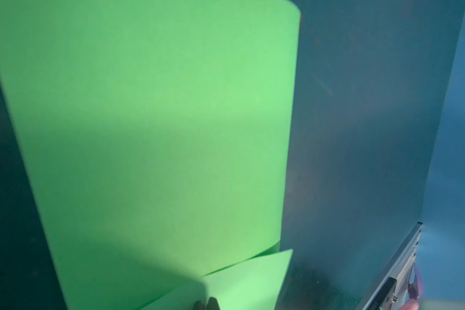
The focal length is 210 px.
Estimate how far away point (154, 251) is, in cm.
7.5
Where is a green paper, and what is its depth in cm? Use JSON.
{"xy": [146, 73], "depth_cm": 6.2}
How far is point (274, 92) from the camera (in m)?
0.095
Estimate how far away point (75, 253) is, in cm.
6.0
